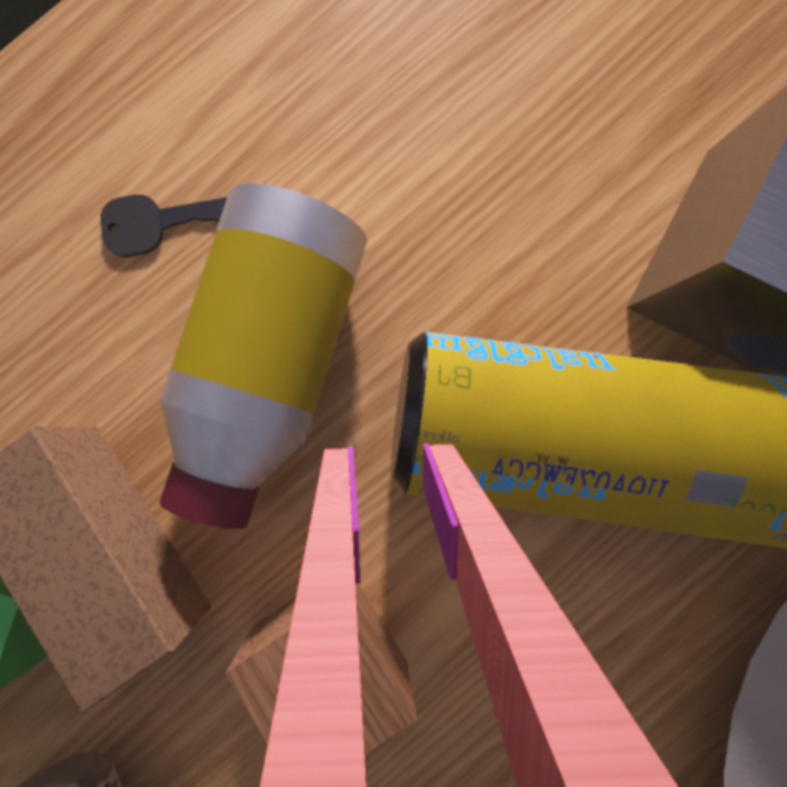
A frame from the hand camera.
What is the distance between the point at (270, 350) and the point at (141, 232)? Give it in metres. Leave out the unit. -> 0.09
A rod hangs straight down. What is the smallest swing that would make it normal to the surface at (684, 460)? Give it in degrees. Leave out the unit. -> 10
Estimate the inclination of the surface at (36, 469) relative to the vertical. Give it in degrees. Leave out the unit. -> 90
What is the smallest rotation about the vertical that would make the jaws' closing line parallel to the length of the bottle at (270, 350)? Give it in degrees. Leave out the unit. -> 70
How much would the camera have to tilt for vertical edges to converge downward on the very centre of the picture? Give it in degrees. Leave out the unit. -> 5
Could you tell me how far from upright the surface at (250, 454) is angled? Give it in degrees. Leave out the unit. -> 45
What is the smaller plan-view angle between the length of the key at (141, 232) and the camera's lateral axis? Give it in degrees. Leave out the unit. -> 10
